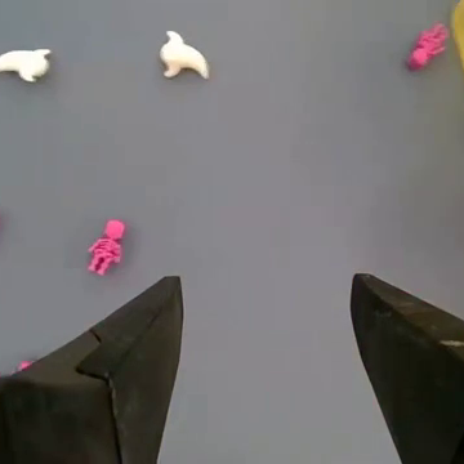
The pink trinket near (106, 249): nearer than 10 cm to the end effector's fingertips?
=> No.
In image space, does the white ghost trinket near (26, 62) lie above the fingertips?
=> Yes.
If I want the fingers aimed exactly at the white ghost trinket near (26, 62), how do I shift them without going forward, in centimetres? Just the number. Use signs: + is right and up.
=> (-13, 6)
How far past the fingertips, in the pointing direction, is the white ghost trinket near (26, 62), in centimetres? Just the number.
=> 17
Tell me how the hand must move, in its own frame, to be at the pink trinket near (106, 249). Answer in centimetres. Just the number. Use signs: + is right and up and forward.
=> (-8, -4, 14)
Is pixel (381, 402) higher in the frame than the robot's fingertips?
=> No.
